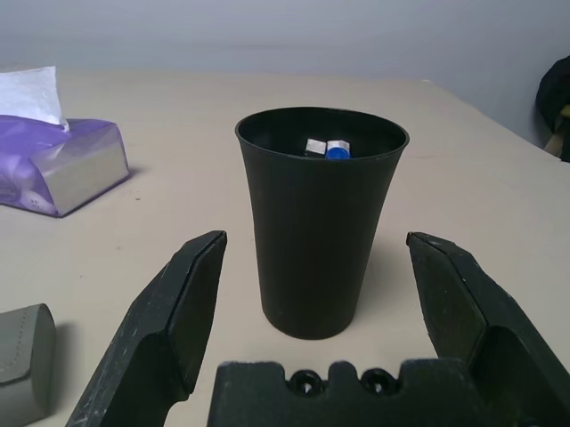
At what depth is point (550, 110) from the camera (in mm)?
1283

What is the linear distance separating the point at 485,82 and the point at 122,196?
143.8 centimetres

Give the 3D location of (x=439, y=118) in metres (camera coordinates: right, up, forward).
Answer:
(0.299, 0.172, 0.660)

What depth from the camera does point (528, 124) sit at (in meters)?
1.418

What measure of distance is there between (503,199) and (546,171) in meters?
0.135

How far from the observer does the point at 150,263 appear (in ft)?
0.863

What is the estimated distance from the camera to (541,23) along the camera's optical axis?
121.4 cm

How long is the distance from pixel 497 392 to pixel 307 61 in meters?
1.386

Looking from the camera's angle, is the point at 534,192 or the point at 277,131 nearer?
the point at 277,131

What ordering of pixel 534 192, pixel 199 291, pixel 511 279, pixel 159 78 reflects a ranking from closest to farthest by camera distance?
pixel 199 291 → pixel 511 279 → pixel 534 192 → pixel 159 78

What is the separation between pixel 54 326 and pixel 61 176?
0.517 ft

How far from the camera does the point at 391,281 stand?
0.838 ft

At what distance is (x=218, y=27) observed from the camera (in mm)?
1274

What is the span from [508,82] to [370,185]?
1514 millimetres

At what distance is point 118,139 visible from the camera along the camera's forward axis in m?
0.363

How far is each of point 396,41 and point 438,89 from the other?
452mm

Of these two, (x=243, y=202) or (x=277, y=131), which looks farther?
(x=243, y=202)

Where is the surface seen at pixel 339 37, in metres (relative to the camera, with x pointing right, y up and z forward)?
(0.214, 0.623, 1.271)

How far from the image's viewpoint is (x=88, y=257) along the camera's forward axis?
26.7 centimetres

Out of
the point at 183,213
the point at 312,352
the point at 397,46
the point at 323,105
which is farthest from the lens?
the point at 397,46

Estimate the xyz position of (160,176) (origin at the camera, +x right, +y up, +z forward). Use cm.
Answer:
(-13.5, 3.8, 39.8)

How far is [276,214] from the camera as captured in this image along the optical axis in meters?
0.165

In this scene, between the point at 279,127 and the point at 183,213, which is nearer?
the point at 279,127
